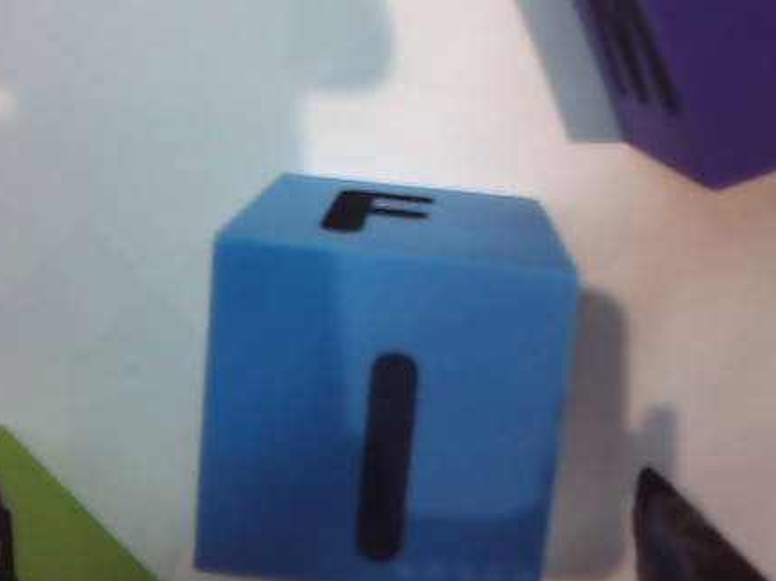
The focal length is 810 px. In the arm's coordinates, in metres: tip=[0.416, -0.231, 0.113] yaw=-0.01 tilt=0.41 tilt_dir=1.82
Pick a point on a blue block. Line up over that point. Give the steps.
Blue block: pixel (394, 329)
Spot straight below the gripper: (338, 431)
Error right in the picture: about 0.007 m
Error up in the picture: about 0.015 m
Picture right, in the arm's axes = (cos(yaw), sin(yaw)) = (cos(-0.01), sin(-0.01)) = (1.000, -0.010)
Picture up, in the arm's axes = (-sin(yaw), cos(yaw)) = (0.010, 1.000)
Move = error right * picture right + error up * picture up = 0.007 * (1.000, -0.010) + 0.015 * (0.010, 1.000) = (0.007, 0.015) m
Goal = tip + move = (0.416, -0.231) + (0.007, 0.015) = (0.423, -0.216) m
Distance to move = sqrt(0.007^2 + 0.015^2) = 0.017 m
Lined up before the move (within 0.02 m)? 0.017 < 0.02, so yes
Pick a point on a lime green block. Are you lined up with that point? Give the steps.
Lime green block: pixel (67, 558)
Spot straight below the gripper: (338, 431)
Error right in the picture: about -0.060 m
Error up in the picture: about -0.047 m
Picture right, in the arm's axes = (cos(yaw), sin(yaw)) = (cos(-0.01), sin(-0.01)) = (1.000, -0.010)
Picture up, in the arm's axes = (-sin(yaw), cos(yaw)) = (0.010, 1.000)
Move = error right * picture right + error up * picture up = -0.060 * (1.000, -0.010) + (-0.047) * (0.010, 1.000) = (-0.060, -0.046) m
Goal = tip + move = (0.416, -0.231) + (-0.060, -0.046) = (0.356, -0.277) m
Distance to move = sqrt((-0.060)^2 + (-0.046)^2) = 0.076 m
Lined up (within 0.02 m)? 0.076 >= 0.02, so no
